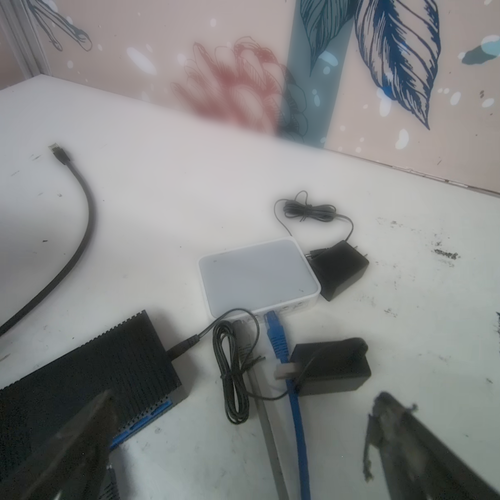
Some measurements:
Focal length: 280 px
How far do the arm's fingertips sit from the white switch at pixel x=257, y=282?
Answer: 16.0 cm.
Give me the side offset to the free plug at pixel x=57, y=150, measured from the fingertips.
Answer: Left by 25.7 cm.
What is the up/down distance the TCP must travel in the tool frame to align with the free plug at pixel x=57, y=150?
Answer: Up by 2.2 cm.
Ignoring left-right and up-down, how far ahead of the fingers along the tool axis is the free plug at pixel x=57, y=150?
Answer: 34.7 cm.
